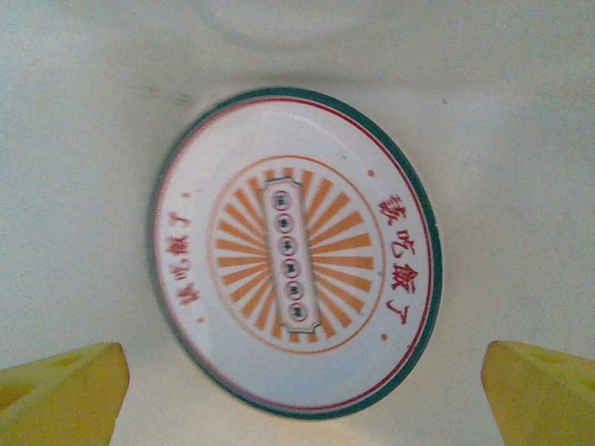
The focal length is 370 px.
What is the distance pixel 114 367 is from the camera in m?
0.089

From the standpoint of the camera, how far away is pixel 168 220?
236mm

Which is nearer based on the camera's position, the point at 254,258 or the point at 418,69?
the point at 418,69

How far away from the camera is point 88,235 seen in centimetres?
30.9

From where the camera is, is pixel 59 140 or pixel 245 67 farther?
pixel 59 140

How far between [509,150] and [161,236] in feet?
0.667

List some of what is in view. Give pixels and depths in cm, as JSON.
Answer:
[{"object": "sunburst plate", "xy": [298, 251], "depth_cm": 20.3}]

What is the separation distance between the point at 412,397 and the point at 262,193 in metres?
0.138

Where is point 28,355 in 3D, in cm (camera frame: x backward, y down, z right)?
(-37.4, 13.4, -28.1)

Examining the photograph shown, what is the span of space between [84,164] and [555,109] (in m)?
0.324

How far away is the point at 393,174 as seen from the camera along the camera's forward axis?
17.4 centimetres

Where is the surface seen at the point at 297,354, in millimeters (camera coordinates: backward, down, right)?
(-211, 74, -1)

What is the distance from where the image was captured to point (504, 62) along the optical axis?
0.159 metres

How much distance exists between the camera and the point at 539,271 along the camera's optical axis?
16.1 centimetres

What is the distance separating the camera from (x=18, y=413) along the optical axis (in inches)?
2.41

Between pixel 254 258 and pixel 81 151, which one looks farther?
pixel 81 151

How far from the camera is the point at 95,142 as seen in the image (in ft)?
0.956

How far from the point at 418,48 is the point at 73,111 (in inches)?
10.79
